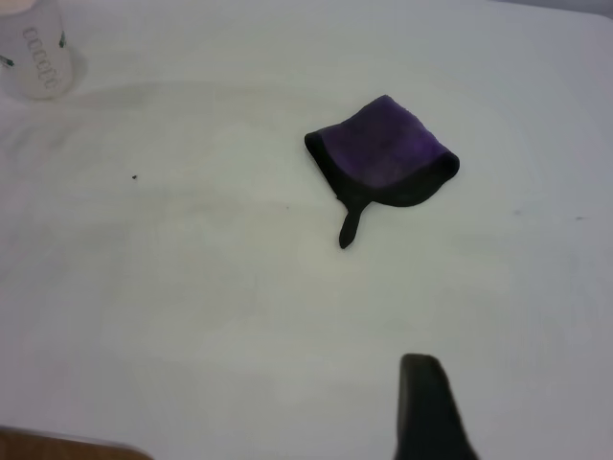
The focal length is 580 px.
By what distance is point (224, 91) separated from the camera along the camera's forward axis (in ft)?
2.057

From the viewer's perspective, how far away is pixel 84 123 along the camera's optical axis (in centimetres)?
59.7

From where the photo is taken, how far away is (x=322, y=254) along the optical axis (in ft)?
1.749

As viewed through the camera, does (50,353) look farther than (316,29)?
No

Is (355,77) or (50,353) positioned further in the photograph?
(355,77)

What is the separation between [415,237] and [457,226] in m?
0.043

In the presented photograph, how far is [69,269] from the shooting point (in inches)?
20.28

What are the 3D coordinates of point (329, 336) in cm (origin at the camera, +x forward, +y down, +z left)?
(49.4, 8.7, -2.4)

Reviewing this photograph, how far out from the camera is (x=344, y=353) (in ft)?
1.599

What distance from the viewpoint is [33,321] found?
0.490 metres

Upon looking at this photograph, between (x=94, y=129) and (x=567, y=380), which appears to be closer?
(x=567, y=380)

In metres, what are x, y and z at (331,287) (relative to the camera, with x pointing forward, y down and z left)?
(0.516, 0.047, -0.027)

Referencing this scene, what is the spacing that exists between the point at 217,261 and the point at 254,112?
17.9 centimetres

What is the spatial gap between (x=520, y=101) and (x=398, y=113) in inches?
5.51

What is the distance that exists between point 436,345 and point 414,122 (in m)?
0.239

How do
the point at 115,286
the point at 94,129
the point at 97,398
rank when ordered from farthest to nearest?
the point at 94,129 → the point at 115,286 → the point at 97,398

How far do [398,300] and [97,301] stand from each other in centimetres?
26.1

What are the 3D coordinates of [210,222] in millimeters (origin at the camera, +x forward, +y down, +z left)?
(545, -11, 85)

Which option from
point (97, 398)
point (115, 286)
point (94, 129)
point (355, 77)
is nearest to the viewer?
point (97, 398)

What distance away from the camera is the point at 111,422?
1.487 feet

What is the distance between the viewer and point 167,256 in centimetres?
52.5

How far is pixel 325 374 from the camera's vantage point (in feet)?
1.567

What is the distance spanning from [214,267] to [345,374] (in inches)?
5.85
